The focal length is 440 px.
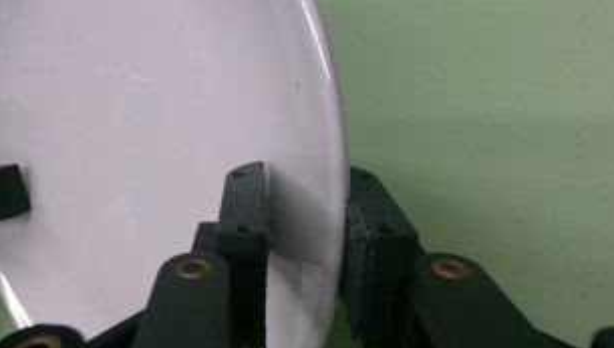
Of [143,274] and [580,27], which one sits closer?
[580,27]

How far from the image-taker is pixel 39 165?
195 mm

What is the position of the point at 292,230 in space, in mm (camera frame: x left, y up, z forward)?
(3, -12, 92)

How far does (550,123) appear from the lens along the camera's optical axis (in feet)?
0.407

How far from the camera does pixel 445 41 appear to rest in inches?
6.05

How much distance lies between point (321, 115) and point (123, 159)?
0.117m

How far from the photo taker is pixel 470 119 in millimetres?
136

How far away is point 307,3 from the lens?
2.98 inches

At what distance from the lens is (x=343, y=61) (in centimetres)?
17.5

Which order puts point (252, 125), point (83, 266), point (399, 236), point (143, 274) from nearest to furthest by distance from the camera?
point (399, 236), point (252, 125), point (143, 274), point (83, 266)

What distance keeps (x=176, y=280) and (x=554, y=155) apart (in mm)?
102

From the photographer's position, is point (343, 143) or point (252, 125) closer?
point (343, 143)

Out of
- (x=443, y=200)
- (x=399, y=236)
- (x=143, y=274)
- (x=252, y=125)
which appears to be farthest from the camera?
(x=143, y=274)

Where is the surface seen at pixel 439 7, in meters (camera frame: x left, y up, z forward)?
(-0.047, 0.060, 0.162)

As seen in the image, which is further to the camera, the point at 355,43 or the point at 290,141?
the point at 355,43

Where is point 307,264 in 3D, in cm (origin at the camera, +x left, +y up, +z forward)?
(0.0, -1.8, 8.8)

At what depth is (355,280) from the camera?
0.260 ft

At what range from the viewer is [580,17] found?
13.3cm

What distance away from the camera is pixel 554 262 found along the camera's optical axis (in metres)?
0.109

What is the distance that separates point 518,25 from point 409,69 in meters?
0.034

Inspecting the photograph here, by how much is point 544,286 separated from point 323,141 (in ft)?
0.221
